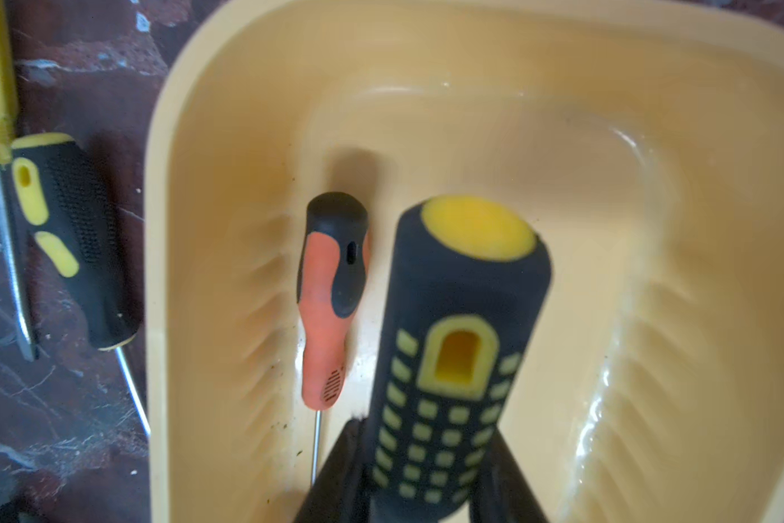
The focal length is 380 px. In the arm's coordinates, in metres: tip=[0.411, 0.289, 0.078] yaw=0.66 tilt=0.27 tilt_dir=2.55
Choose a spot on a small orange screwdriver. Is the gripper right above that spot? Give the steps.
Small orange screwdriver: at (328, 298)
Going straight down, the gripper lands at: (418, 433)
Offset right in the image ≈ -0.035 m
Offset up in the image ≈ 0.016 m
Image right, in the arm's axes = (cos(yaw), sin(yaw)) = (cos(0.66), sin(0.66)) = (0.790, 0.613)
Image up, in the arm's axes = (-sin(yaw), cos(yaw)) = (-0.613, 0.790)
Move = offset right × image right + offset up × image up = -0.035 × (0.790, 0.613) + 0.016 × (-0.613, 0.790) = (-0.037, -0.009) m
Target = tip + move = (0.411, 0.289) + (-0.037, -0.009) = (0.374, 0.280) m
Length of the move = √((-0.037)² + (-0.009)²) = 0.038 m
Lined up (within 0.02 m)? 0.038 ≥ 0.02, so no
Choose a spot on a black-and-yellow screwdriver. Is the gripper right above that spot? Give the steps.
Black-and-yellow screwdriver: at (451, 345)
Going straight down, the gripper lands at: (418, 433)
Offset right in the image ≈ 0.008 m
Offset up in the image ≈ 0.041 m
Image right, in the arm's axes = (cos(yaw), sin(yaw)) = (cos(0.66), sin(0.66)) = (0.790, 0.613)
Image up, in the arm's axes = (-sin(yaw), cos(yaw)) = (-0.613, 0.790)
Move = offset right × image right + offset up × image up = 0.008 × (0.790, 0.613) + 0.041 × (-0.613, 0.790) = (-0.019, 0.037) m
Target = tip + move = (0.411, 0.289) + (-0.019, 0.037) = (0.392, 0.326) m
Length of the move = √((-0.019)² + 0.037²) = 0.042 m
Lined up (within 0.02 m)? 0.042 ≥ 0.02, so no
